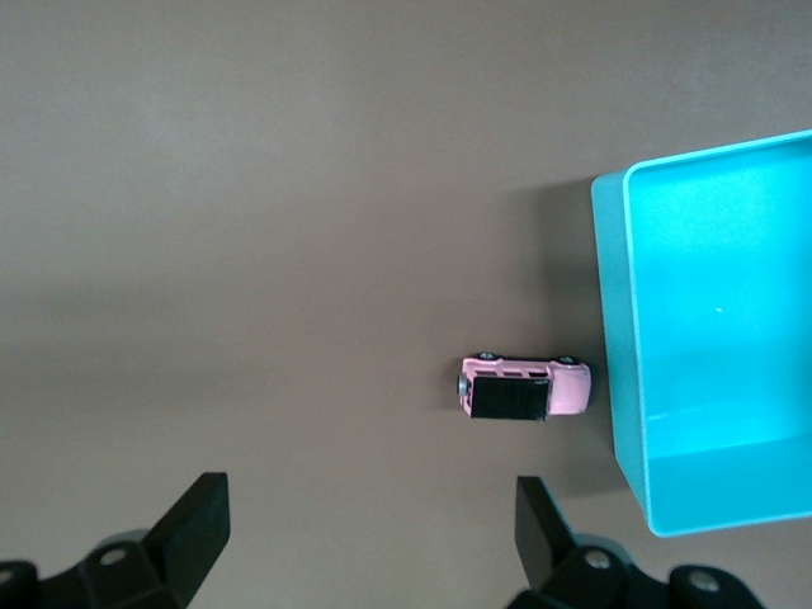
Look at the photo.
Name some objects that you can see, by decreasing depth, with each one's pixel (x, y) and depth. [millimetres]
blue plastic bin: [706, 256]; 466 mm
pink toy car: [492, 386]; 452 mm

